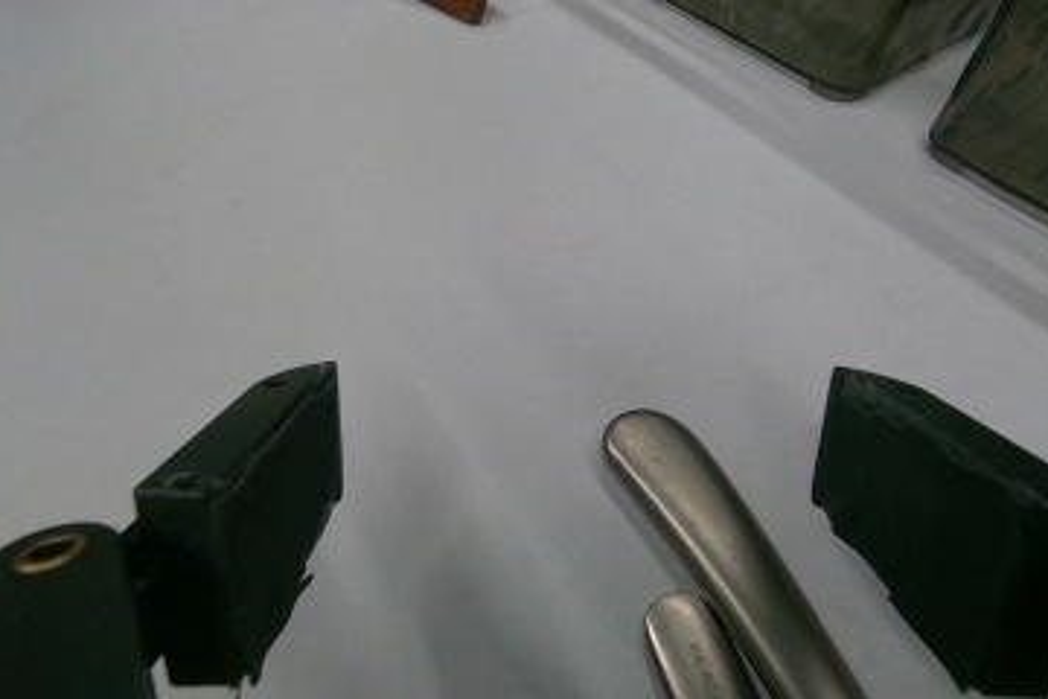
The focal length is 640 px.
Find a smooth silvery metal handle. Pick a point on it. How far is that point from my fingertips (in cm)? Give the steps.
Where the fingertips would meet: pixel (564, 386), depth ≈ 11.2 cm
Smooth silvery metal handle: pixel (662, 464), depth ≈ 12.2 cm
Forward = object depth - fingertip depth = 12.2 - 11.2 = 1.0 cm
Right of the fingertips ≈ 2.0 cm
Down from the fingertips ≈ 1.6 cm
Distance = √(forward² + right² + down²) = √(1.0² + 2.0² + 1.6²) = 2.7 cm
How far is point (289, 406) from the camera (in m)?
0.076
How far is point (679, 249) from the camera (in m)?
0.160
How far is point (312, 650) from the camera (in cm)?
10.9
